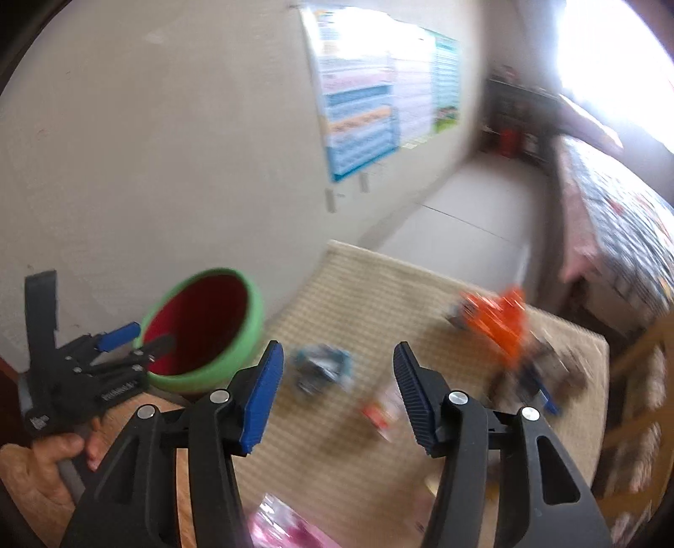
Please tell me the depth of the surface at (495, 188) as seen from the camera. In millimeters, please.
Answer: 1412 mm.
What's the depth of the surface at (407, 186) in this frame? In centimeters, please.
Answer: 115 cm.
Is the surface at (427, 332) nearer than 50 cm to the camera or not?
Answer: Yes.
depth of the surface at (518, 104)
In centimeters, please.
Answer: 147 cm.
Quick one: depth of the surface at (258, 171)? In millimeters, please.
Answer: 557 mm.
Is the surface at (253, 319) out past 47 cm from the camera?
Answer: No.
